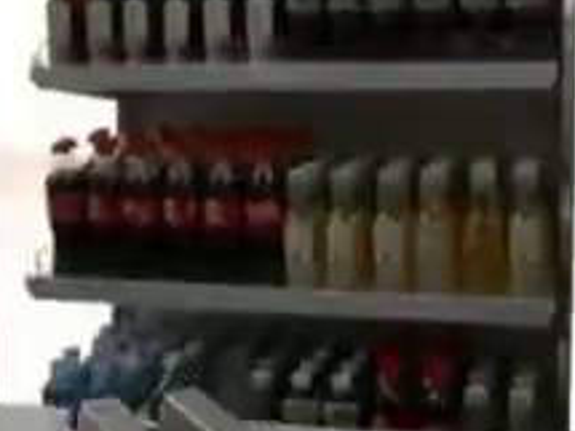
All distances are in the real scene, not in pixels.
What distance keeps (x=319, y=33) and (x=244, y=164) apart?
0.248 metres

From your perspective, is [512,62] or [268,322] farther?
[268,322]

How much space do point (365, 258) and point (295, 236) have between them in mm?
117

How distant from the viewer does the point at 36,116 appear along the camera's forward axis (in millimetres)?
2283

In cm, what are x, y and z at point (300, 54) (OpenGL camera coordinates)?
(2.5, 26.6, -147.4)

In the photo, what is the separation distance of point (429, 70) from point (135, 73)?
498mm

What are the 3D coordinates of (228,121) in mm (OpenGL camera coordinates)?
(-112, 187, -1796)

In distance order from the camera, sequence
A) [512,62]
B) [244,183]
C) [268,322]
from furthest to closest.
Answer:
1. [268,322]
2. [244,183]
3. [512,62]

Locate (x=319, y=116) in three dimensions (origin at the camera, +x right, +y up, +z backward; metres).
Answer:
(0.066, 0.192, -1.724)

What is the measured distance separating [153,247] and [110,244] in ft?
0.256

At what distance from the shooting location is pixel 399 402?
1380 mm

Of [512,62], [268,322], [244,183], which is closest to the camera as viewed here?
[512,62]

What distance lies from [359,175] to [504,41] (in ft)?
1.030

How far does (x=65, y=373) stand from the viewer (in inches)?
63.55

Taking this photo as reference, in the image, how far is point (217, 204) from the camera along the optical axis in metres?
1.479

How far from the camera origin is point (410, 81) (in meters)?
1.357

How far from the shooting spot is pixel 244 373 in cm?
153.1

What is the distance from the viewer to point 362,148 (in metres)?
1.698

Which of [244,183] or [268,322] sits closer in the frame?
[244,183]

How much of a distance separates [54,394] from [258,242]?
0.446m

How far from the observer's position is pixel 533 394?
53.26 inches

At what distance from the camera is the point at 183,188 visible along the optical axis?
1503 mm
